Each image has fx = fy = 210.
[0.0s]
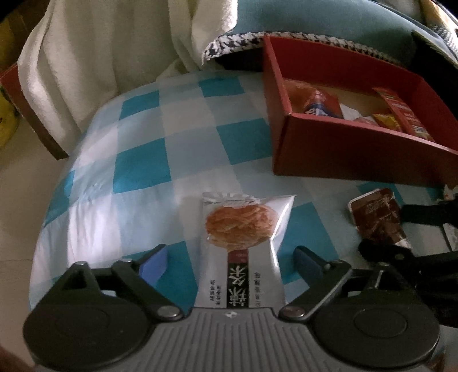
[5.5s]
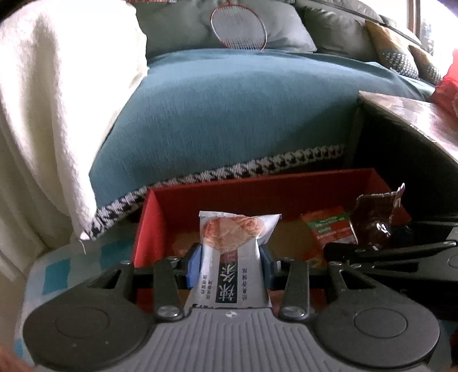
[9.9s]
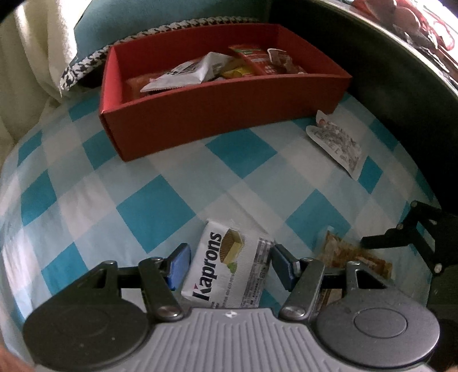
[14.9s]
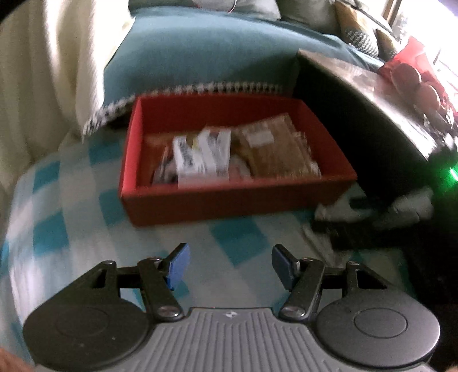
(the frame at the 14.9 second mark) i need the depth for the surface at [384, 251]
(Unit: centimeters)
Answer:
27.9 cm
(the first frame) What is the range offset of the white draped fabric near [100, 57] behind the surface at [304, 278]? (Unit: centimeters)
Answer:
9.3 cm
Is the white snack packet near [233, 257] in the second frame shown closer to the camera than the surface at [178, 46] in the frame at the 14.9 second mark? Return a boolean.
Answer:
true
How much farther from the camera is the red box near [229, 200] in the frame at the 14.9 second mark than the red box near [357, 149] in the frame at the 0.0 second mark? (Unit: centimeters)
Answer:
7.5 cm
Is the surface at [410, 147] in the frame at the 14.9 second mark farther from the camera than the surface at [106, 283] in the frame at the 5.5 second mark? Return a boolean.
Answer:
true
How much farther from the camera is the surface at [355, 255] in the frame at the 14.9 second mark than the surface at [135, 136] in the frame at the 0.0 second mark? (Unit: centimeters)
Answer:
5.3 cm
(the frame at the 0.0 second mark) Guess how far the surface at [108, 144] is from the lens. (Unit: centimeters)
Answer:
20.9 cm
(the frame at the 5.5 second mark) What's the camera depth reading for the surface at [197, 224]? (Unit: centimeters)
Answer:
25.8 cm
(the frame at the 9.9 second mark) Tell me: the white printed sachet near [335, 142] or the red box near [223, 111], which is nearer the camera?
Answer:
the red box
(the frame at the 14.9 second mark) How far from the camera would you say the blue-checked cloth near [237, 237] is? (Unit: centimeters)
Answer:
25.3 cm
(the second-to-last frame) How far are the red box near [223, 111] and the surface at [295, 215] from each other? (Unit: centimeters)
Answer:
12.4 cm
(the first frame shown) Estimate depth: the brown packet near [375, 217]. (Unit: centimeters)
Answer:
15.0 cm
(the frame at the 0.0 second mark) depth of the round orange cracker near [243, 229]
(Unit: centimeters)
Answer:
13.9 cm
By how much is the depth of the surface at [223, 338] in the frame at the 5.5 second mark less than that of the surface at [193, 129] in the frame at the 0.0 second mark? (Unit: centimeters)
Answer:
16.7 cm
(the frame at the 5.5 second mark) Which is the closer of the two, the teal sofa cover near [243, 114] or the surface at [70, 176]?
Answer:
the surface at [70, 176]
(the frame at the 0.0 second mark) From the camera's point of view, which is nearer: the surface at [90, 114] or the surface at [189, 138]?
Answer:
the surface at [189, 138]
